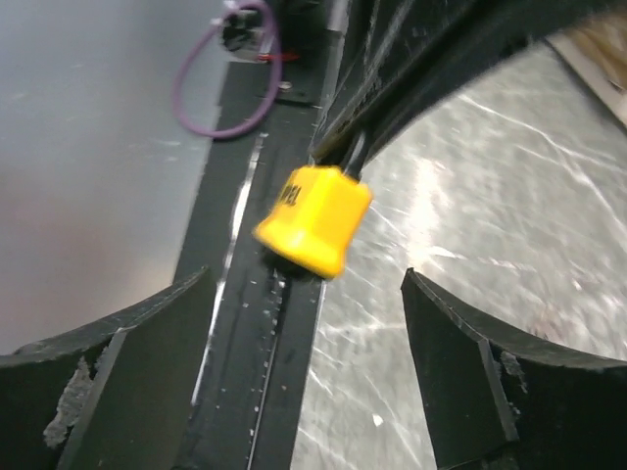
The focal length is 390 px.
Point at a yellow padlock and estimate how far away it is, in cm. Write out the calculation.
Location: (310, 227)
Opposite edges: (292, 262), (341, 170)
Size in the image = √((341 − 292)² + (262 − 170)²) = 104 px
Real size ≈ 3.6 cm
Distance = focal length × real size ÷ size in the image = 390 × 3.6 ÷ 104 = 13.5 cm
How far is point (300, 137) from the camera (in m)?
0.45
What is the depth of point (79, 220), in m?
0.42
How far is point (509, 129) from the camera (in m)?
0.45
